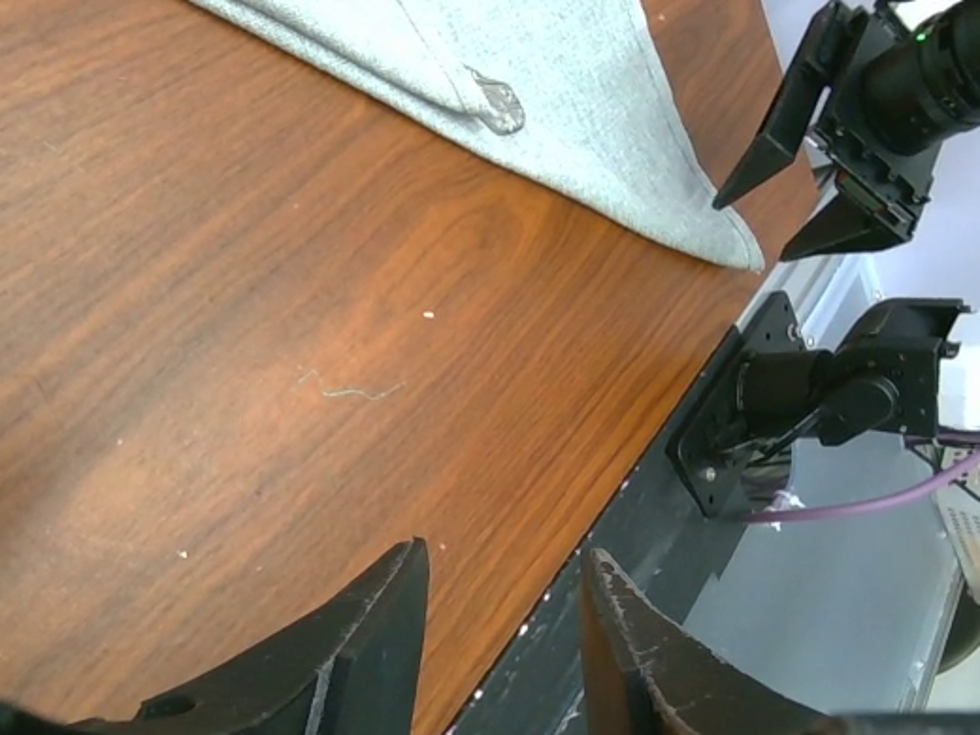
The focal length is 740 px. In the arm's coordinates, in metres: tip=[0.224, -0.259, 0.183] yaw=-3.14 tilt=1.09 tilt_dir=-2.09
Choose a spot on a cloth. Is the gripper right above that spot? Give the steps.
Cloth: pixel (536, 72)
Going straight down, the gripper lands at: (193, 511)
Offset right in the picture ~ 0.171 m
Offset up in the picture ~ 0.232 m
Picture right, in the arm's axes = (cos(yaw), sin(yaw)) = (cos(-3.14), sin(-3.14)) = (-1.000, -0.002)
Picture up, in the arm's axes = (-sin(yaw), cos(yaw)) = (0.002, -1.000)
Move = offset right * picture right + offset up * picture up = 0.171 * (-1.000, -0.002) + 0.232 * (0.002, -1.000) = (-0.171, -0.232) m
New position = tip + move = (0.224, -0.259) + (-0.171, -0.232) = (0.053, -0.491) m
Length of the move = sqrt((-0.171)**2 + (-0.232)**2) = 0.288 m
Lined up (within 0.02 m)? 0.288 >= 0.02, so no
